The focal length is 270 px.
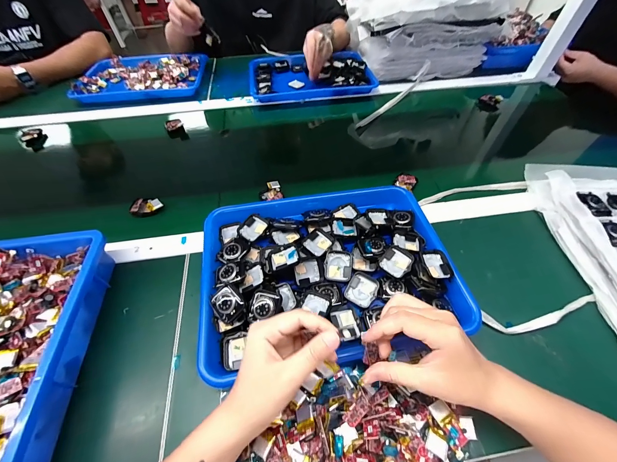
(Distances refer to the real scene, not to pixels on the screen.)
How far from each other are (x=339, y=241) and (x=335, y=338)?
18.3 centimetres

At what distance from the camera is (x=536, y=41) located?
73.7 cm

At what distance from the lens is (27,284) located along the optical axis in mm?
342

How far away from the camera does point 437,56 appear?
2.308 feet

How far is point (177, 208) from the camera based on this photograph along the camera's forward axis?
157.9 cm

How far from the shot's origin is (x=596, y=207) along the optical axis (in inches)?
15.63

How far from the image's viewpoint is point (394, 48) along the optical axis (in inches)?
27.03

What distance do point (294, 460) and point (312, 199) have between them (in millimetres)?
333

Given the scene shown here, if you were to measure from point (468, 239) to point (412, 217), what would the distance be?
0.13 meters

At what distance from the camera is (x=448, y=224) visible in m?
0.46

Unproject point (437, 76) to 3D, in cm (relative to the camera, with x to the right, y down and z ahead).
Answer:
(35.2, -42.0, 73.5)

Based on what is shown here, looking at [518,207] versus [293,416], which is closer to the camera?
[293,416]

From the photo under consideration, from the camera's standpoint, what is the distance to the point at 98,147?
1.27 m

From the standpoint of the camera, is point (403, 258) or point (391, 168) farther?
point (391, 168)

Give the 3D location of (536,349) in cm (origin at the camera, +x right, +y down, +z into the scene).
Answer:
(27.6, 14.3, 32.6)

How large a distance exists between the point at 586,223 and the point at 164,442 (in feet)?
1.98

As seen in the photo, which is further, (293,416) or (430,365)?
(293,416)

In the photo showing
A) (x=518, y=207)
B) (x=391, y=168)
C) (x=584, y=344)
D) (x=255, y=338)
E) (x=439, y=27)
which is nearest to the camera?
(x=255, y=338)

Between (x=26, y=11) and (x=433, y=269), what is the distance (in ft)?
4.47

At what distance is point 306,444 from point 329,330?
0.13m

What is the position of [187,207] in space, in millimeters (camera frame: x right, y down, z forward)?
(-724, -139, 1615)

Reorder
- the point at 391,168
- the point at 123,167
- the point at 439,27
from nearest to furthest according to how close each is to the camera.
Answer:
1. the point at 439,27
2. the point at 391,168
3. the point at 123,167

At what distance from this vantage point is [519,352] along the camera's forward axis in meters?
0.33
